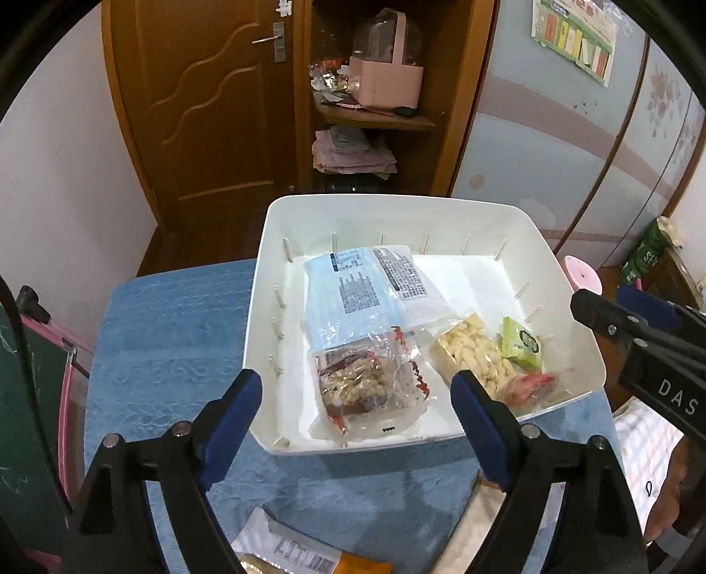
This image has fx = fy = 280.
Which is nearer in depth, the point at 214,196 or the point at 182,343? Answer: the point at 182,343
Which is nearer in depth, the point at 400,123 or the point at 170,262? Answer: the point at 400,123
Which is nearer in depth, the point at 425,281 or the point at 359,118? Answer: the point at 425,281
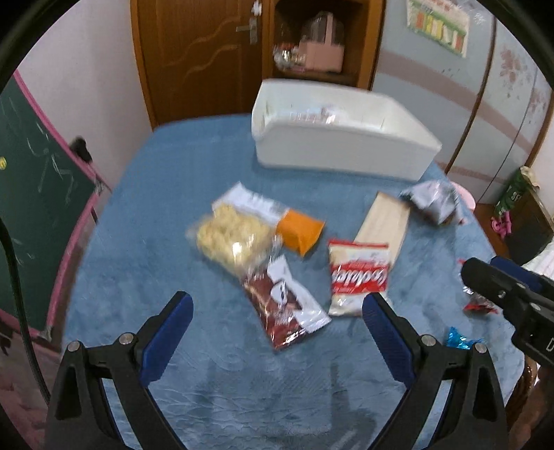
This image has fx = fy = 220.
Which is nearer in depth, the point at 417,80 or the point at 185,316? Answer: the point at 185,316
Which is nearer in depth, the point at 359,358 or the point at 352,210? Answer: the point at 359,358
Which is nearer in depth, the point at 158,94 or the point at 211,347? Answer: the point at 211,347
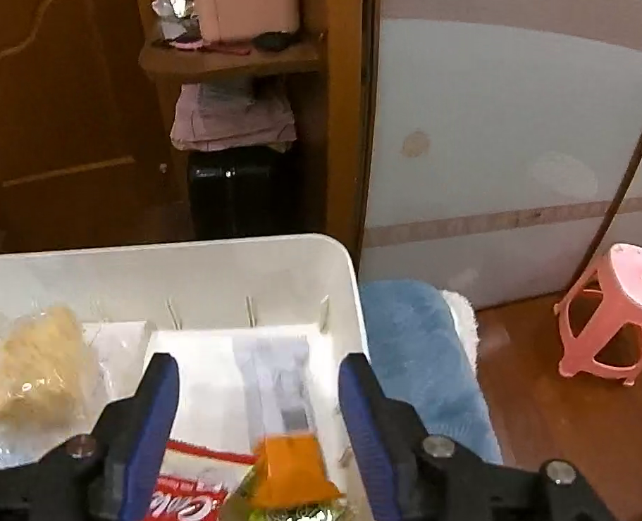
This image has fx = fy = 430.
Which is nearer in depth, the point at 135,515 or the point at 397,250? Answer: the point at 135,515
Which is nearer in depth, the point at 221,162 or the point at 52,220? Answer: the point at 221,162
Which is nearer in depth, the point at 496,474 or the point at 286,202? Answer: the point at 496,474
